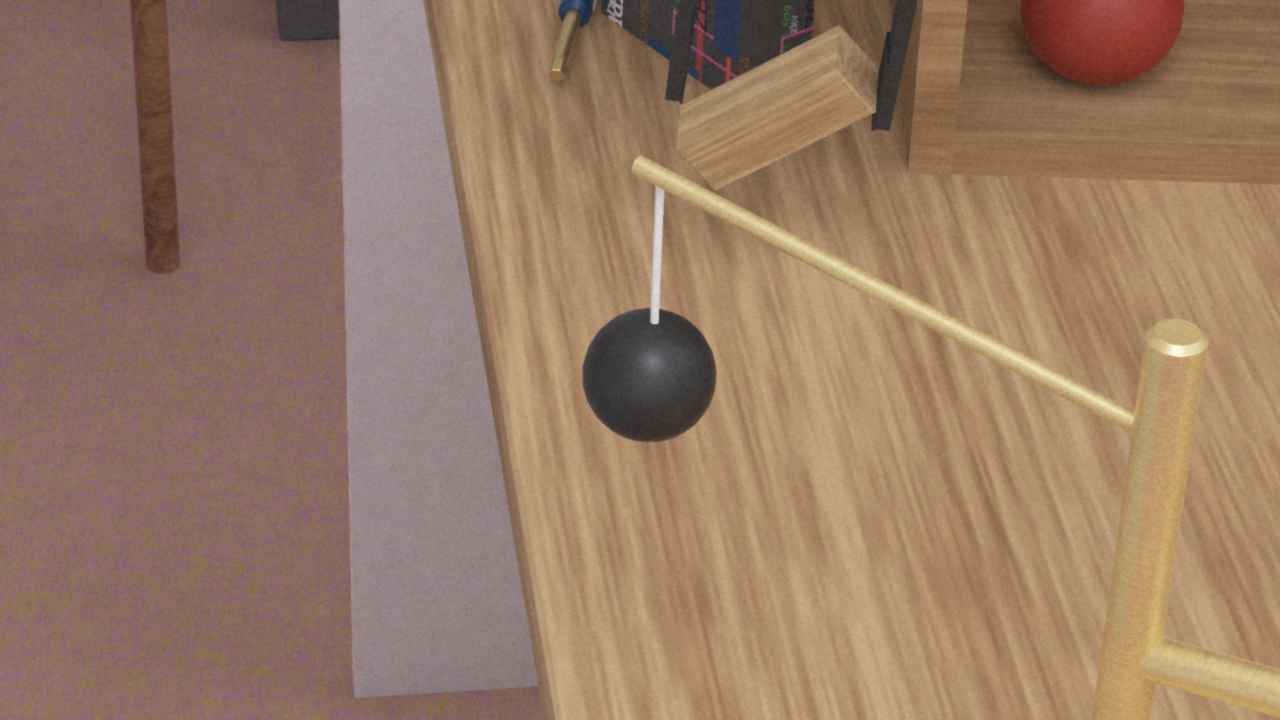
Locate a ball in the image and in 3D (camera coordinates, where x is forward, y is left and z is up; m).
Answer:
(649, 375), at (1.021, -0.003, -0.004)

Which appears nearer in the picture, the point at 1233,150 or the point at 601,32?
the point at 1233,150

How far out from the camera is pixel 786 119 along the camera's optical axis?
128.3 centimetres

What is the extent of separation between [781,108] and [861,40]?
0.751 feet

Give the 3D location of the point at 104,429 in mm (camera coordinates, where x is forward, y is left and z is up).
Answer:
(2696, 411, -53)

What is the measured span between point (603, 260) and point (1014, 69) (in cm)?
20.9

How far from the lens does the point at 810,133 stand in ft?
4.22

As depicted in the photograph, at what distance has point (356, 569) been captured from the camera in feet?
7.83

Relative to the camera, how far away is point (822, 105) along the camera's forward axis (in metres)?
1.28

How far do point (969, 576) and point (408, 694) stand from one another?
1291 millimetres

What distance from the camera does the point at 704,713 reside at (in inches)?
44.99

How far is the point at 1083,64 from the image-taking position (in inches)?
55.71

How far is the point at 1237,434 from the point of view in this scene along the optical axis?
1277 millimetres

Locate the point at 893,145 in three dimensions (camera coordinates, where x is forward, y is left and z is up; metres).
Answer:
(1.431, -0.103, 0.087)

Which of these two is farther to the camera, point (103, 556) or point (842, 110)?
point (103, 556)

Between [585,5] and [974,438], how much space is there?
1.048ft

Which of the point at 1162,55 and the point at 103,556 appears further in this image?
the point at 103,556

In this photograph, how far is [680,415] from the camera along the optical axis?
3.370 ft
